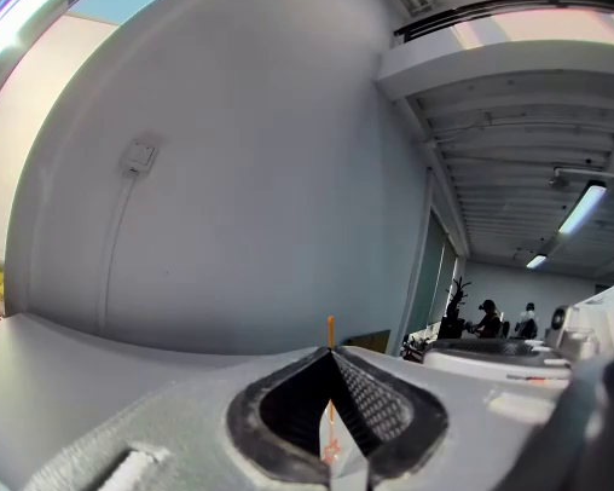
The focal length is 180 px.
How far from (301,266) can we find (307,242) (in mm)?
106

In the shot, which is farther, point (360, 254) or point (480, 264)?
point (480, 264)

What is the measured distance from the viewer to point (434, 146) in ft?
4.237

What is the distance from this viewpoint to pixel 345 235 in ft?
2.983

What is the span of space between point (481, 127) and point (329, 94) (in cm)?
142.1

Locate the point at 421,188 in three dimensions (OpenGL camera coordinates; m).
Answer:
(1.063, 0.570, -1.502)

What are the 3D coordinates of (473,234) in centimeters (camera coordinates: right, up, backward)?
(339.6, 31.5, -287.3)

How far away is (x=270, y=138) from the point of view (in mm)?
642

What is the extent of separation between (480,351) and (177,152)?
0.740 metres

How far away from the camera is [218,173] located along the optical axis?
556 mm

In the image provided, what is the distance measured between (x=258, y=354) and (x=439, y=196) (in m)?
2.542

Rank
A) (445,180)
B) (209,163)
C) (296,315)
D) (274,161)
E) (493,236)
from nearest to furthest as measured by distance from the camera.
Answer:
(209,163) → (274,161) → (296,315) → (445,180) → (493,236)

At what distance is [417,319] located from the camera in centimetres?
223.9

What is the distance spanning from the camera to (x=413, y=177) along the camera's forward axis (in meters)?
1.385

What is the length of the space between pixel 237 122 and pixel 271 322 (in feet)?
2.444

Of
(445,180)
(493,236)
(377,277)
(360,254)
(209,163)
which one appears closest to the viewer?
(209,163)

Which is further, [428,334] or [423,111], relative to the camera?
[428,334]

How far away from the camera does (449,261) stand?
3066mm

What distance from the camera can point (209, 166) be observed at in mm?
539

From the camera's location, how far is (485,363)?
6.7 centimetres

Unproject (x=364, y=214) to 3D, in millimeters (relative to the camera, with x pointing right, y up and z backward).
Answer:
(321, 179, -994)

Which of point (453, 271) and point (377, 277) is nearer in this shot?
point (377, 277)

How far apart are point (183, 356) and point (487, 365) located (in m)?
0.632
